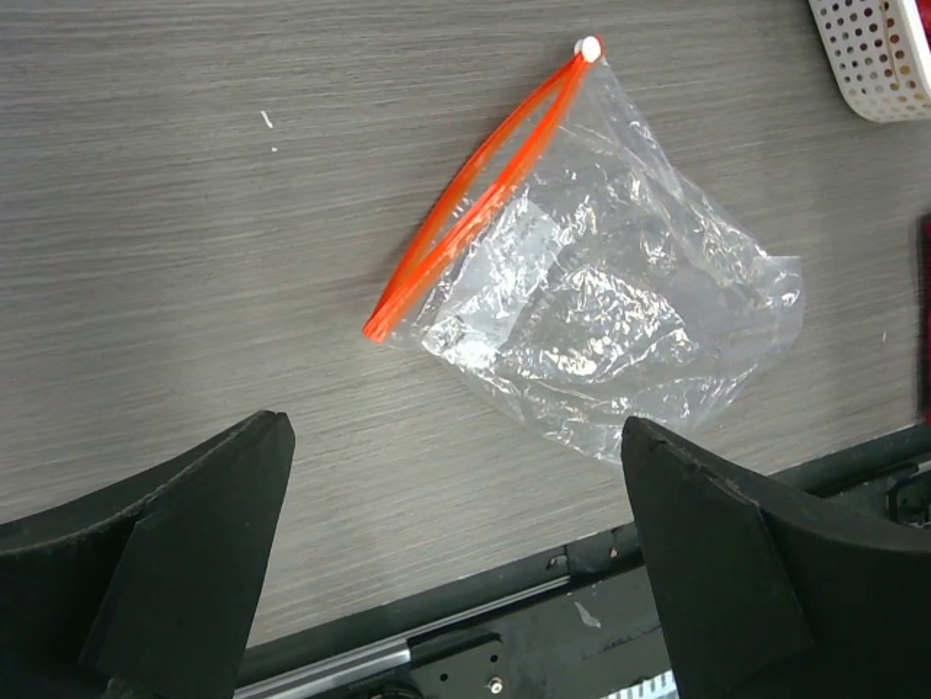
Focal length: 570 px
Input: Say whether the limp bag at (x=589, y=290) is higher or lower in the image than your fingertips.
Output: higher
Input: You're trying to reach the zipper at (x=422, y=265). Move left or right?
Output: left
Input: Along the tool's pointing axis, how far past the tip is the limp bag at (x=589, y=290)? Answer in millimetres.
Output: around 224 mm
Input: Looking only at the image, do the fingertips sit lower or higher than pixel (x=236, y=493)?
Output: higher
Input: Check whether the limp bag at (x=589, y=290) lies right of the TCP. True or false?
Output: true
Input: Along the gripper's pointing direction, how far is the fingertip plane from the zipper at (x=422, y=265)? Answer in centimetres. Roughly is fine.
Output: around 17 cm
